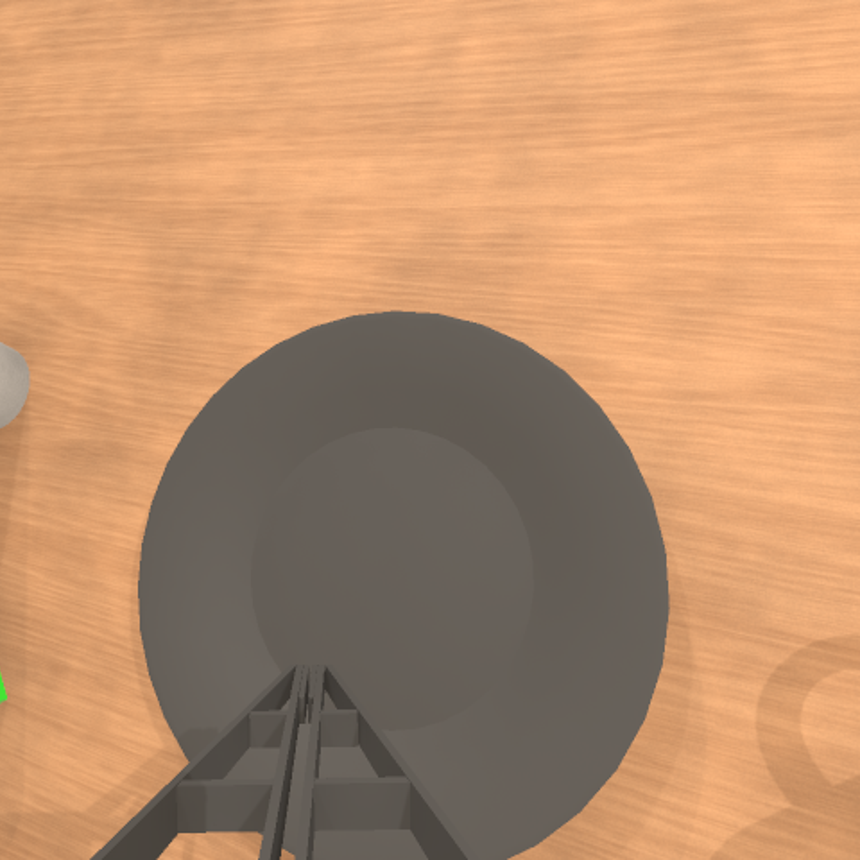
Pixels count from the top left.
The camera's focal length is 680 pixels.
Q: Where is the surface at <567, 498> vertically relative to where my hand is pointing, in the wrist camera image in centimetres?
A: 2.7 centimeters up
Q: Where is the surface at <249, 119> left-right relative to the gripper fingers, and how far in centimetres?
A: 4.2 centimeters left
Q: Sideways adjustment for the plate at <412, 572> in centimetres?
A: 3.4 centimeters right
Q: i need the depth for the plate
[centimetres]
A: 27.0 centimeters
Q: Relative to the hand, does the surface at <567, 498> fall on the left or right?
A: right
